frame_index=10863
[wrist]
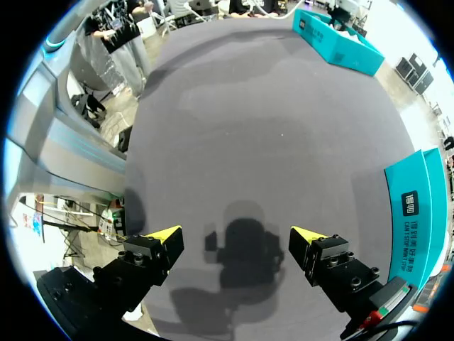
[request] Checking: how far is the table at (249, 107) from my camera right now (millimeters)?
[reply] The table at (249, 107) sits about 305 mm away.
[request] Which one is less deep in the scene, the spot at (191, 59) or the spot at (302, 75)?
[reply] Looks like the spot at (302, 75).
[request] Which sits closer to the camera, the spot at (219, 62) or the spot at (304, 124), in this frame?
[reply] The spot at (304, 124) is closest.
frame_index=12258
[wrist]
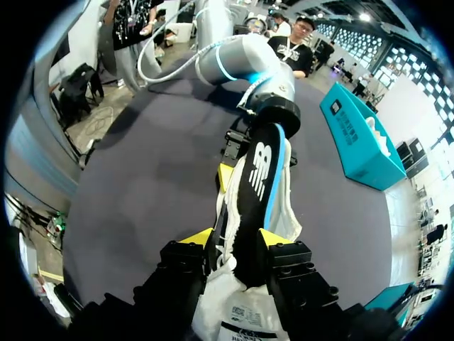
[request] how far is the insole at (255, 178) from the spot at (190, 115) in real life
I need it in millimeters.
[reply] Looks like 244 mm.
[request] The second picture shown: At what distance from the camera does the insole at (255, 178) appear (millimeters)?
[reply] Roughly 161 mm.
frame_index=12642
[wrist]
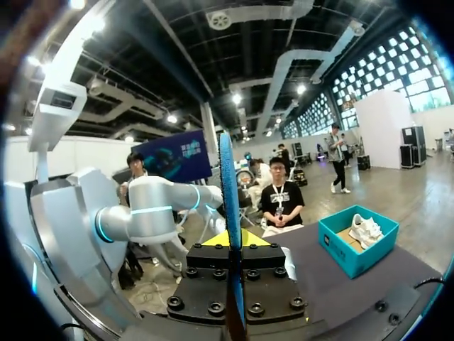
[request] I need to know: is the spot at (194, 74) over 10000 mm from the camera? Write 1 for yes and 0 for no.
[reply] 0
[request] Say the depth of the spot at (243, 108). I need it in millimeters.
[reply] Maybe 6976 mm.
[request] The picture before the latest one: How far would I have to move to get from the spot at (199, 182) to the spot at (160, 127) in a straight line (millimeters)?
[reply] It comes to 157 mm.
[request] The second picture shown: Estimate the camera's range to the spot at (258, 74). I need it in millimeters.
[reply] Maybe 270 mm.
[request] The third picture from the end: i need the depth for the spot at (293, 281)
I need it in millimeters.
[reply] About 210 mm from the camera.
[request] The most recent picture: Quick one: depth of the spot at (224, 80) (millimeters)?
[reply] 5467 mm, roughly.
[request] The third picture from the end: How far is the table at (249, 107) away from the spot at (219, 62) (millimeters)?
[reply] Looks like 217 mm.
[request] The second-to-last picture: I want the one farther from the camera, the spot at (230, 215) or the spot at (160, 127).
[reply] Farther: the spot at (160, 127)
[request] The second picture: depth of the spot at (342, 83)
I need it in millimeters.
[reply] 4194 mm, roughly.
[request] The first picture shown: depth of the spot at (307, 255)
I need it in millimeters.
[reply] 74 mm from the camera.
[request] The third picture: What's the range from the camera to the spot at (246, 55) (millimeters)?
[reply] Looks like 4059 mm.
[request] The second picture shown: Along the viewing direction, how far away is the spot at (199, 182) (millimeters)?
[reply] About 247 mm from the camera.
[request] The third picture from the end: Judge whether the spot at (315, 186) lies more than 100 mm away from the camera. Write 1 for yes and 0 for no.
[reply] 1
